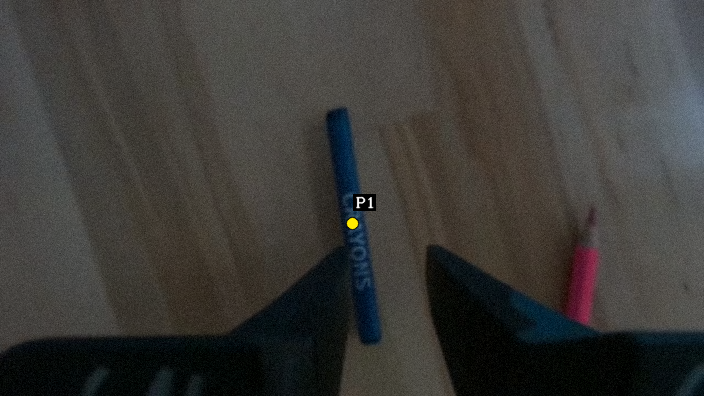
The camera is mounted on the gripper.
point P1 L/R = left
